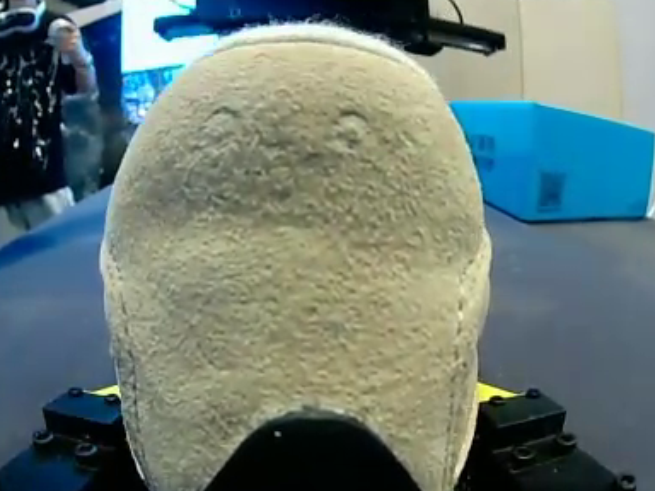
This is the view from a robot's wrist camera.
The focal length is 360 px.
the surface at (567, 99) camera distance: 1.9 m.
depth of the surface at (164, 58): 1.5 m.
the surface at (522, 19) z distance from camera: 1.9 m.
range to the surface at (500, 79): 2.2 m.
the surface at (434, 33) camera range: 0.1 m.
straight-line distance the surface at (500, 79) to the surface at (190, 341): 2.7 m.
the surface at (567, 99) → the surface at (434, 33) length: 2.5 m.
the surface at (555, 485) ↔ the surface at (522, 19) distance: 2.9 m.
